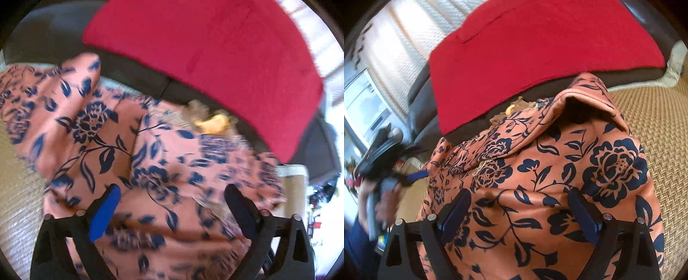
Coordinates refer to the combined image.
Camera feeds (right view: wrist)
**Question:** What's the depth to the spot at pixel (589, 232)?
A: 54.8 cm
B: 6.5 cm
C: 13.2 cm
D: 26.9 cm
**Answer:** B

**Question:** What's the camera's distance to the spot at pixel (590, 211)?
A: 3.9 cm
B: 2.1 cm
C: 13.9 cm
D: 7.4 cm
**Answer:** D

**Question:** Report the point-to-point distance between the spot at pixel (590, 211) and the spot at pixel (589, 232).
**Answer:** 1.5 cm

